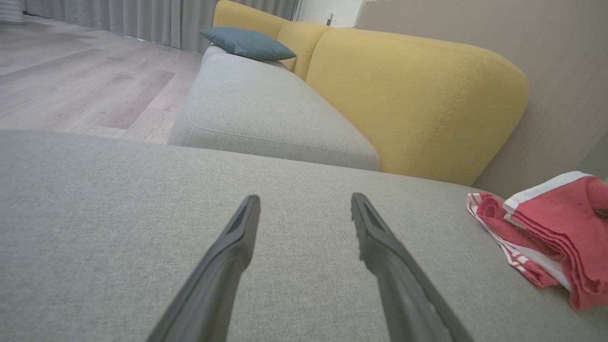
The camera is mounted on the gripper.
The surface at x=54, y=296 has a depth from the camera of 13 cm.
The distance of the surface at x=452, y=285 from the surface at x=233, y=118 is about 51 cm.
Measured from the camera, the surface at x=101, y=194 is 21 cm away.
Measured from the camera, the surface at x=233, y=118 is 54 cm away.
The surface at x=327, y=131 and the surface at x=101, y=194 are 52 cm apart.
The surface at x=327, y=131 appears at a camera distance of 64 cm.
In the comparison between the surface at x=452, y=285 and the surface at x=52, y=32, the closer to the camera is the surface at x=452, y=285.
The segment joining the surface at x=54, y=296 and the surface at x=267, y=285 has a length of 14 cm.
